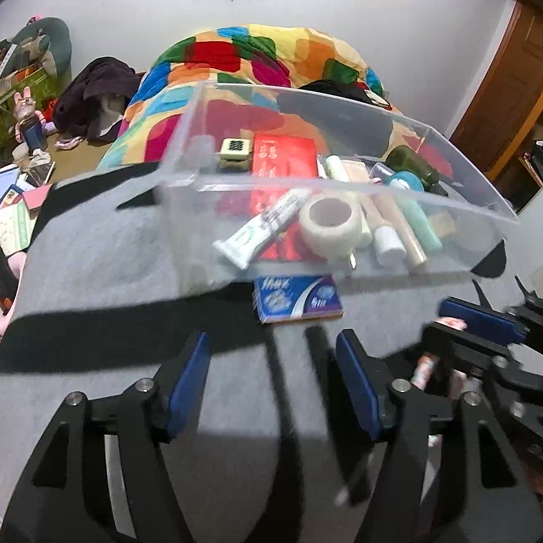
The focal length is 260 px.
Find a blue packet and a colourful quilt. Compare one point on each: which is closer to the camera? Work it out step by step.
Blue packet: pixel (298, 299), depth ≈ 14.1 cm
Colourful quilt: pixel (257, 54), depth ≈ 55.8 cm
Comparison: 14.1 < 55.8
Closer to the camera: blue packet
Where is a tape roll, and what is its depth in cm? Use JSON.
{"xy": [329, 226], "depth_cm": 11.8}
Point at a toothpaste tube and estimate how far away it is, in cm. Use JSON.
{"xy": [261, 232], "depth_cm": 11.4}
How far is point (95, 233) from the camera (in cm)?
14.5
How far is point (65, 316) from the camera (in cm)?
11.1
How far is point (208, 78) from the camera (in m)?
0.490
